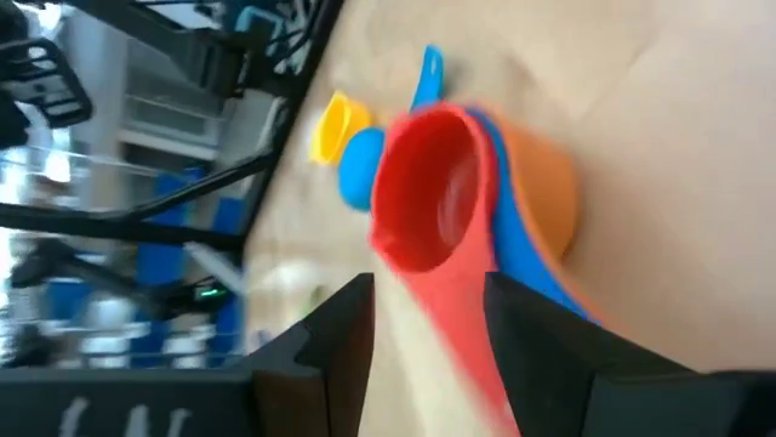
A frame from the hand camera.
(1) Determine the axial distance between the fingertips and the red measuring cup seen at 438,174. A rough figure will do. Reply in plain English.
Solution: Ignoring sideways offset, the red measuring cup seen at 438,174 is ahead of the fingertips along the tool axis by 101 mm.
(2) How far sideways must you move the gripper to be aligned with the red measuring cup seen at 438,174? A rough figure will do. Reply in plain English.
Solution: The lateral move that lines the hand up with the red measuring cup seen at 438,174 is 14 mm right.
